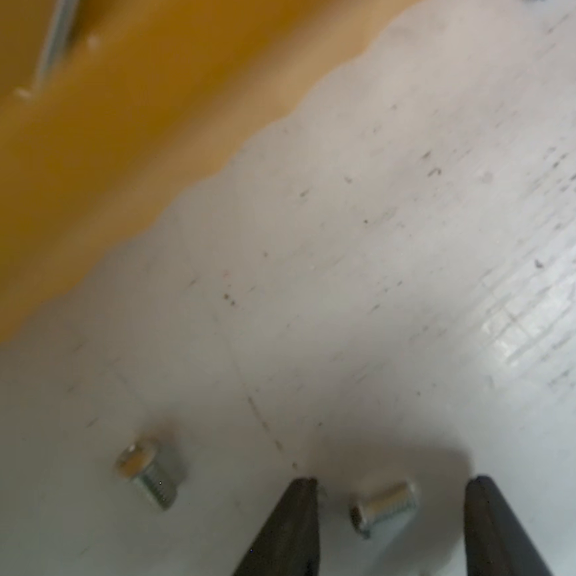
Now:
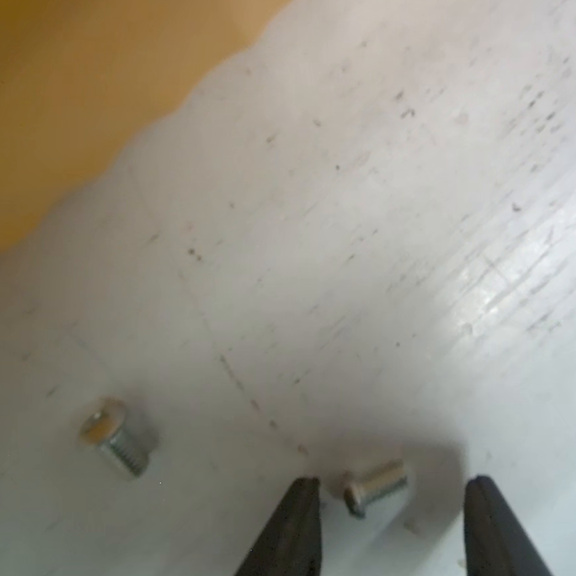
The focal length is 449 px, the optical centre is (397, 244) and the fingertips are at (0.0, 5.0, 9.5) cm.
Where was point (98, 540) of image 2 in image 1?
[126, 567]
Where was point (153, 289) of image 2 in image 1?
[189, 331]
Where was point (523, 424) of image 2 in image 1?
[541, 477]
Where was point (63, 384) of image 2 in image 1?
[102, 415]
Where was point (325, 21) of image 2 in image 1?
[359, 86]
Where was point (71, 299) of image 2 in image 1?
[116, 338]
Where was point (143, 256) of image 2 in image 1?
[181, 299]
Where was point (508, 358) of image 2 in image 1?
[528, 412]
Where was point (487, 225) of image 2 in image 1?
[509, 280]
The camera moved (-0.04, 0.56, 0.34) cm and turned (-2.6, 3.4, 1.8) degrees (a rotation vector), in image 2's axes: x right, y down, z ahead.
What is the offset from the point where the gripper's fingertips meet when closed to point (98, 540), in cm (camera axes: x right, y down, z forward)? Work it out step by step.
Same point in image 1: (126, 567)
Lens distortion: small
Without the rotation = (126, 567) rotated by (2.6, -3.4, -1.8) degrees = (108, 557)
Disparity in y = 557 - 540 = 17 px
Pixels from centre = 557 - 244 = 313 px
Depth = (focal length × move down - pixels from centre × move ahead) / disparity = (449 × 0.56 - 313 × 0.34) / 17 = (251.44 - 106.42) / 17 = 145.02 / 17 = 8.5 cm
Right of the camera ≈ -5.7 cm
Down from the camera ≈ 5.3 cm
Offset = (right, down, depth) - fingertips = (-5.7, 5.3, 8.5) - (0.0, 5.0, 9.5) = (-5.7, 0.3, -1.0) cm
Between the fingers? no
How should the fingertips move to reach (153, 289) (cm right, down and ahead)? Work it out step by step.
Same point in image 1: (189, 331)
Lens distortion: small, but non-square pixels can throw off triangulation
Depth ≈ 8.4 cm
Right of the camera = (x - centre x) × depth / focal length = (153 - 397) × 8.4 / 449 = -4.6 cm
Down from the camera = (y - centre y) × depth / focal length = (289 - 244) × 8.4 / 449 = 0.8 cm
Offset = (right, down, depth) - fingertips = (-4.6, 0.8, 8.4) - (0.0, 5.0, 9.5) = (-4.6, -4.2, -1.1) cm
Between the fingers? no
